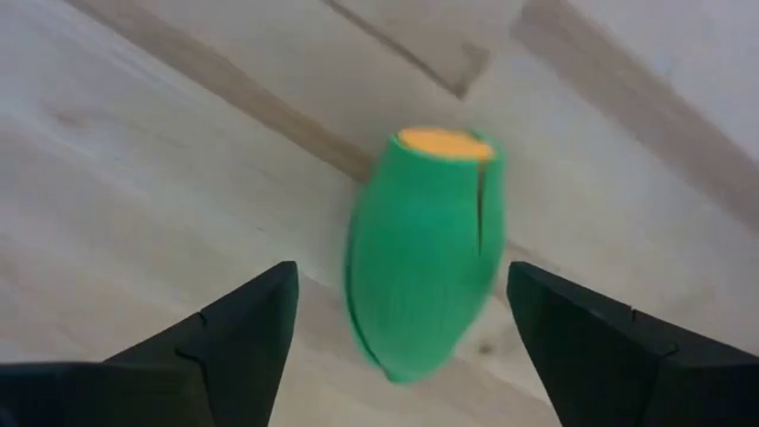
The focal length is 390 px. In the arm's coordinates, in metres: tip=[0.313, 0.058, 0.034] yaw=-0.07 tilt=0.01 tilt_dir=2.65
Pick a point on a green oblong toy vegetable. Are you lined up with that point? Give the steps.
Green oblong toy vegetable: pixel (426, 254)
Spot straight below the gripper: (414, 274)
Error right in the picture ≈ 0.003 m
Error up in the picture ≈ 0.006 m
Picture right, in the arm's axes = (cos(yaw), sin(yaw)) = (cos(-0.07), sin(-0.07)) = (0.998, -0.070)
Picture up, in the arm's axes = (-sin(yaw), cos(yaw)) = (0.070, 0.998)
Move = error right × picture right + error up × picture up = 0.003 × (0.998, -0.070) + 0.006 × (0.070, 0.998) = (0.003, 0.006) m
New position = tip + move = (0.313, 0.058) + (0.003, 0.006) = (0.316, 0.064) m
Length of the move = √(0.003² + 0.006²) = 0.007 m
Lined up (within 0.02 m)? 0.007 < 0.02, so yes
